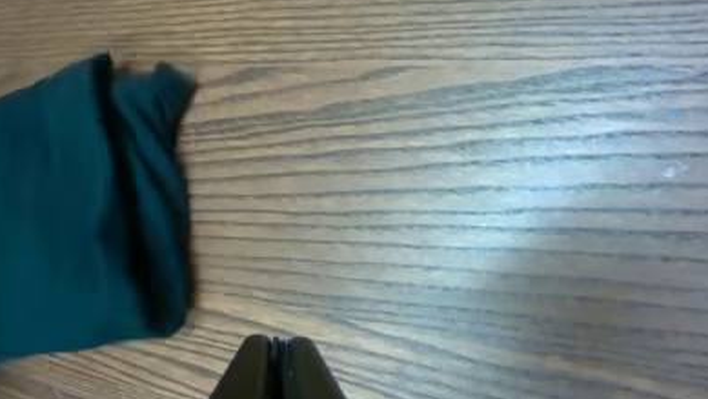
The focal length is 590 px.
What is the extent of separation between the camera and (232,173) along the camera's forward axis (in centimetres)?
30.5

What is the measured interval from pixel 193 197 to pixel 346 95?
0.100 m

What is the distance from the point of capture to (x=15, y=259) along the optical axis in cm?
33.5

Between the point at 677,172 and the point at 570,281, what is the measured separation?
2.29 inches

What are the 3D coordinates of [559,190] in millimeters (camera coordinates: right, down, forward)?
(83, -4, 256)

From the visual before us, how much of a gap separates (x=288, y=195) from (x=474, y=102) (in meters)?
0.099

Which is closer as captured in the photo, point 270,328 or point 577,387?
point 577,387

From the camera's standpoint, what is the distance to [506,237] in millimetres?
262

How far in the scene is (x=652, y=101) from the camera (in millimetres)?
246

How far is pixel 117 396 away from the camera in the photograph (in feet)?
1.063

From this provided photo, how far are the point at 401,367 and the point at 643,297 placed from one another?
10.1 cm

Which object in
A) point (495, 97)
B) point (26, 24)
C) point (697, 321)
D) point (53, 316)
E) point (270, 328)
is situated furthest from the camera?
point (26, 24)

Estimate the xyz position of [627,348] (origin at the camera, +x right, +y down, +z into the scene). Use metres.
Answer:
(0.104, 0.057, 0.247)

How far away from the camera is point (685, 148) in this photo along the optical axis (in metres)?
0.242

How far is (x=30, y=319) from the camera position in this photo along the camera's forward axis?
33.4cm

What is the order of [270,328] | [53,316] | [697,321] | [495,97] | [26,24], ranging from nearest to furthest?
[697,321] → [495,97] → [270,328] → [53,316] → [26,24]

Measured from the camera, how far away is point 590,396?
0.251m

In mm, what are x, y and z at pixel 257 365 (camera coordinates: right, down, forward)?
(-13, 22, 81)

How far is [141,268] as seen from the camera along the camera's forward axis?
1.017 feet

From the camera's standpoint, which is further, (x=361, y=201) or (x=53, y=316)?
(x=53, y=316)

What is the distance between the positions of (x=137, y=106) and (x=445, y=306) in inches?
7.59

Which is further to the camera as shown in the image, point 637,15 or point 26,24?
point 26,24

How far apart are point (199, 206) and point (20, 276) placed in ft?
0.409
